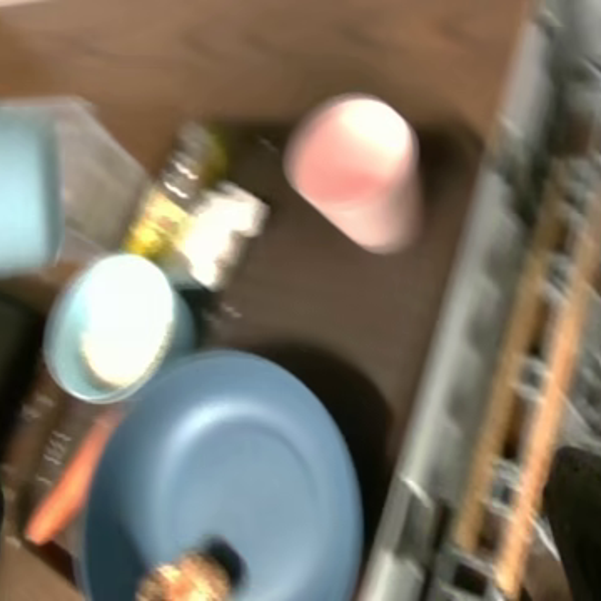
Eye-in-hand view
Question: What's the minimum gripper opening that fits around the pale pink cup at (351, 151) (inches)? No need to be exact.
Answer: 3in

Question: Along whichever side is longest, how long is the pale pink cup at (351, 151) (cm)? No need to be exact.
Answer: 11cm

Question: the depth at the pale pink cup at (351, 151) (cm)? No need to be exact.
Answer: 36cm

